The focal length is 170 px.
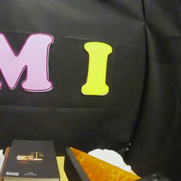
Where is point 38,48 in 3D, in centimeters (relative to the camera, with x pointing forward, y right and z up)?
(77.1, -24.2, 23.4)

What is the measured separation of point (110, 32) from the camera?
3.119 ft

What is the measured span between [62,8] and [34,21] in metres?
0.183

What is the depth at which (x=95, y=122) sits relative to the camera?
0.969 m

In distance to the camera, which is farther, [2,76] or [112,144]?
[112,144]

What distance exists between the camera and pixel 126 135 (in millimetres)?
1106

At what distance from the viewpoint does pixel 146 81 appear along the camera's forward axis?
1108 millimetres

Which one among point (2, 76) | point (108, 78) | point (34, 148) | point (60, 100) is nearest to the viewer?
point (34, 148)

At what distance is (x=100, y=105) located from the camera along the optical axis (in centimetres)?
96.9

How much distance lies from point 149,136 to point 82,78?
64.1 centimetres

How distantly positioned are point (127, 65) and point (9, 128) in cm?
77.8

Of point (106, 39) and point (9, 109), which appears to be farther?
point (106, 39)

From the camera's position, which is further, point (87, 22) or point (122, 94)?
point (122, 94)

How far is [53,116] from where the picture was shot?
33.45 inches

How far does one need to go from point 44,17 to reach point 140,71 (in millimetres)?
693

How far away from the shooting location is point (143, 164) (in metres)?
1.059

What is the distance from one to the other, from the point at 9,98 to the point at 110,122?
607mm

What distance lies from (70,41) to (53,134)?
0.556m

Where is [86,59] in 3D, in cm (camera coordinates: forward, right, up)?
(89.6, -1.7, 18.3)

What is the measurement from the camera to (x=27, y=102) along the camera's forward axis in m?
0.781

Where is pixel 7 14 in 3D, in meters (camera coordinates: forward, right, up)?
(0.681, -0.376, 0.428)

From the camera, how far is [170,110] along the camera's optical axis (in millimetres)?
968

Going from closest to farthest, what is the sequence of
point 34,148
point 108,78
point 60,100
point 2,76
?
point 34,148 → point 2,76 → point 60,100 → point 108,78
